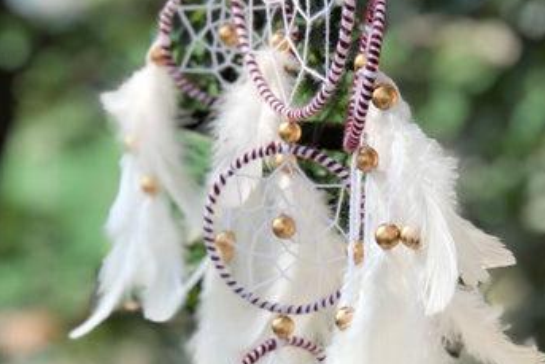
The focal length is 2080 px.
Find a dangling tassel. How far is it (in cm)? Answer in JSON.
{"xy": [145, 202], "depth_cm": 111.7}
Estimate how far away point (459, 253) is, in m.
0.900
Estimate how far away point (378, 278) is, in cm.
90.1
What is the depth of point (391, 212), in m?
0.907
